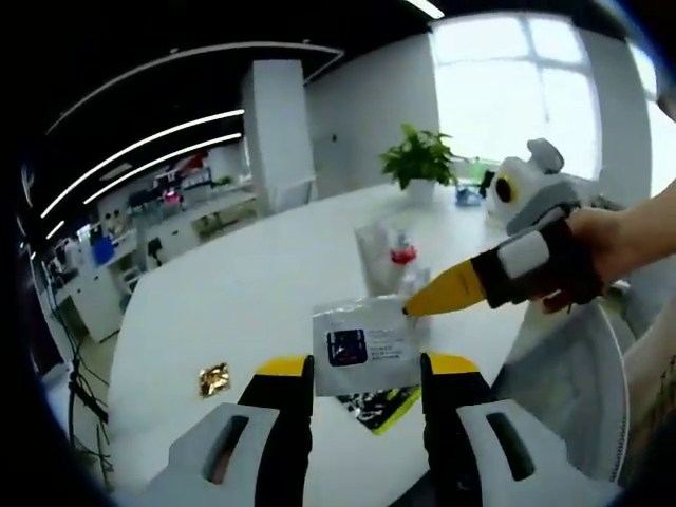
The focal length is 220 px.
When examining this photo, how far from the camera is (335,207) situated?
3.746ft

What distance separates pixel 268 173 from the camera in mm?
2408

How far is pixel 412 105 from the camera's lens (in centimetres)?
203.1

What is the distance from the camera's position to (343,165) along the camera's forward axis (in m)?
3.049

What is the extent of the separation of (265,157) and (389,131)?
152.0 cm

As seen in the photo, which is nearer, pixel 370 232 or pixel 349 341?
pixel 349 341

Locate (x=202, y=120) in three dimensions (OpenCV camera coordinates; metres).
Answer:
(-3.107, -2.737, 2.931)

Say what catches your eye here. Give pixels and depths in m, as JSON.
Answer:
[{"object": "white sachet", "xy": [364, 345], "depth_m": 0.121}, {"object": "small gold wrapper", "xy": [214, 378], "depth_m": 0.280}, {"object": "bottle", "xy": [399, 257], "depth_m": 0.316}, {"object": "packet", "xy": [372, 407], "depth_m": 0.240}, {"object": "potted plant", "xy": [421, 158], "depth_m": 0.894}]

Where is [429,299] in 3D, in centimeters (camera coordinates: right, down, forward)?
(4.3, 2.5, 13.4)

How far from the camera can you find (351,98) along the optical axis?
97.34 inches

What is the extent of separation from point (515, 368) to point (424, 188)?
2.778 ft

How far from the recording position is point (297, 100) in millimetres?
2242

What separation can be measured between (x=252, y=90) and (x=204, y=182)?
2.950 meters

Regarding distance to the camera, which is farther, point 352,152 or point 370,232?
point 352,152

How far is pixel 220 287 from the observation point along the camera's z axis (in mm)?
541

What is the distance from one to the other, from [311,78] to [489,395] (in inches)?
162.77

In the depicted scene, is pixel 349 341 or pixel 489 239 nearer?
pixel 349 341

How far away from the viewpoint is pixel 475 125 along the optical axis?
67.64 inches
